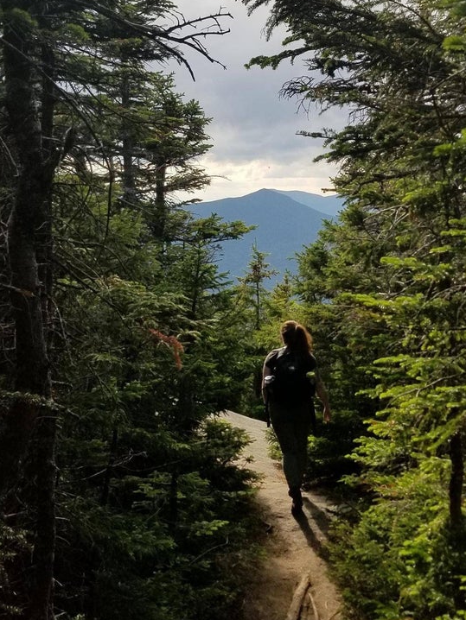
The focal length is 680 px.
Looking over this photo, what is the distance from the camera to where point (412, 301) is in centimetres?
651

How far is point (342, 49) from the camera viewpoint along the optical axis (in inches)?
294

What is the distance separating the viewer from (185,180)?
67.3 feet

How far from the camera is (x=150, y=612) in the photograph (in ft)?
29.7

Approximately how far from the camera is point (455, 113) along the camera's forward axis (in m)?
5.87

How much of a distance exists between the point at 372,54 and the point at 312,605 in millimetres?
7180

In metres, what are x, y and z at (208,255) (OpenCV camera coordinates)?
(-0.47, -1.12, 13.54)

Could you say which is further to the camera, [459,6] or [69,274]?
[69,274]

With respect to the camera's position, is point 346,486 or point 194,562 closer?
point 194,562

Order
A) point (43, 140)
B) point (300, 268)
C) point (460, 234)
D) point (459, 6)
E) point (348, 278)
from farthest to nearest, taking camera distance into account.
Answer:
point (300, 268) > point (348, 278) > point (43, 140) > point (460, 234) > point (459, 6)

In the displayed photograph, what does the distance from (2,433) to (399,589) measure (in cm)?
506

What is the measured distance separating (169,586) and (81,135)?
5.97m

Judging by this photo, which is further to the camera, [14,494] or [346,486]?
[346,486]

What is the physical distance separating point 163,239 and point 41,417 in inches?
279

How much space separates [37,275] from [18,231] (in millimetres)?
496

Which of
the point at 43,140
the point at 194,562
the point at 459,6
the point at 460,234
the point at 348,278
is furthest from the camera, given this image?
the point at 348,278

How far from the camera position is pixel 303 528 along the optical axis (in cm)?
1178

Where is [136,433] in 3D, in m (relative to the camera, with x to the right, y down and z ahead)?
(-1.34, 1.68, 9.95)

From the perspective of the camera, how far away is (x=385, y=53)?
6.94 meters

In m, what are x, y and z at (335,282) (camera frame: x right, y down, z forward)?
(2.09, -0.59, 13.84)

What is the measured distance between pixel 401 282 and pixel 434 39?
107 inches

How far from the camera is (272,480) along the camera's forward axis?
1467cm

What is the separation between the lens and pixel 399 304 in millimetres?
6594
